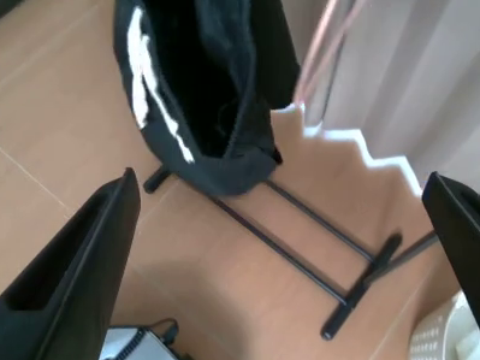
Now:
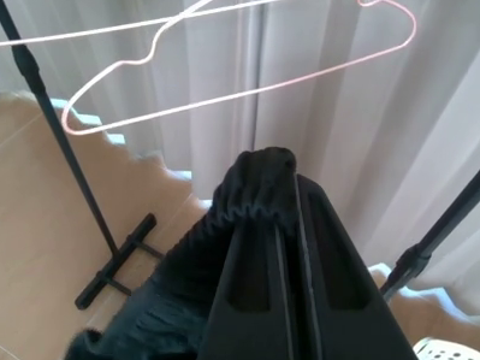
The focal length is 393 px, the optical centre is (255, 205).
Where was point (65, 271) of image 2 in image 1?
[135, 155]
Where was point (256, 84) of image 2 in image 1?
out of view
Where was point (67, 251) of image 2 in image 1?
[137, 136]
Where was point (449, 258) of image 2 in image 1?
out of view
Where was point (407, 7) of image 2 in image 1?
out of view
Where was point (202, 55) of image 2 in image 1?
out of view
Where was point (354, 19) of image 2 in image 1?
out of view
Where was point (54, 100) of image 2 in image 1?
out of view
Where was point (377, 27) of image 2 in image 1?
out of view
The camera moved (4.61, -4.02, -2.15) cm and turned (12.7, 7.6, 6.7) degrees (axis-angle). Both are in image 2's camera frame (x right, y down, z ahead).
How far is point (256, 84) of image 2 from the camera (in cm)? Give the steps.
In image 1: out of view, so can't triangulate
Estimated depth ~ 94.3 cm
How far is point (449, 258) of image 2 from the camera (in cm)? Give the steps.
In image 1: out of view, so can't triangulate
Estimated depth ~ 112.9 cm
